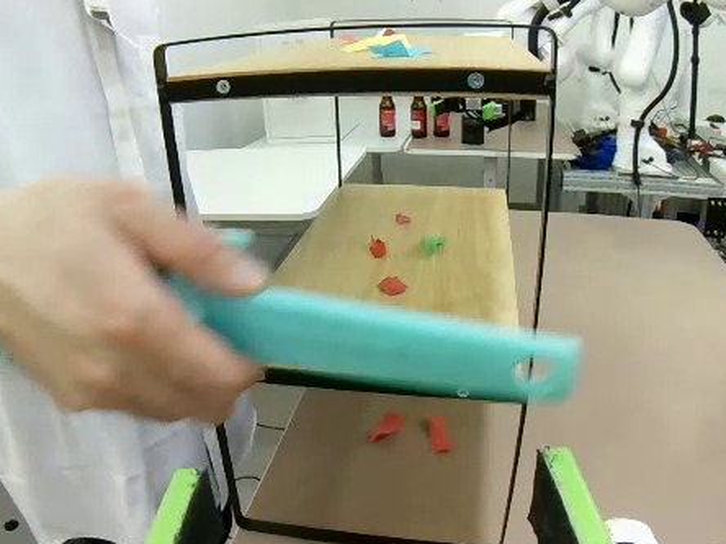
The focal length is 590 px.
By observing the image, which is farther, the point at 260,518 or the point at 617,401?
the point at 617,401

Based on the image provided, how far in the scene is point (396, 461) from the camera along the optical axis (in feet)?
1.672

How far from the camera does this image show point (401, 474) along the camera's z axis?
496 millimetres

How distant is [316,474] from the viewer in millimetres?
499

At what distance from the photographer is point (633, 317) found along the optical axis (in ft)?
2.358

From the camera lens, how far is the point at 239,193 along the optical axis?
1.286 m

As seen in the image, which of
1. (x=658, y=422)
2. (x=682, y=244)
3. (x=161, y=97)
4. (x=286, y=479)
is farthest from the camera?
(x=682, y=244)

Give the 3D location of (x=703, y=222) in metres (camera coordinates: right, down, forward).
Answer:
(1.282, -0.194, 1.983)

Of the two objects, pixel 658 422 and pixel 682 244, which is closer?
pixel 658 422

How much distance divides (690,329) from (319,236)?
0.493m

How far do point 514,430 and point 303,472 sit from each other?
20.2 cm

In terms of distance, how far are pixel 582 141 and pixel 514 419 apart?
5.959ft

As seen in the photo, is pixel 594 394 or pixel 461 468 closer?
pixel 461 468

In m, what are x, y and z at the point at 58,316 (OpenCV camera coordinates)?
(-0.106, 0.015, 0.189)

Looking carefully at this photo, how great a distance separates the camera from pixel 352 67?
0.280 m

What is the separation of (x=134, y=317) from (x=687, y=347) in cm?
66.5

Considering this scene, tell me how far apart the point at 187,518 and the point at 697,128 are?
3.003 metres

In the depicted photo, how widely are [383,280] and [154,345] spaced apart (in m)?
0.293

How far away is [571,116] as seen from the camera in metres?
2.530

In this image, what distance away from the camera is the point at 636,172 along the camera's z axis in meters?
1.948

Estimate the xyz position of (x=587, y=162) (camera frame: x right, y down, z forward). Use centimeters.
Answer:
(81.9, -40.1, 204.0)

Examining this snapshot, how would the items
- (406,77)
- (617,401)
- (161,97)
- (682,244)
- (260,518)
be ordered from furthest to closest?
(682,244) > (617,401) > (260,518) > (161,97) > (406,77)

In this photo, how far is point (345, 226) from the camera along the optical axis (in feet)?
1.920
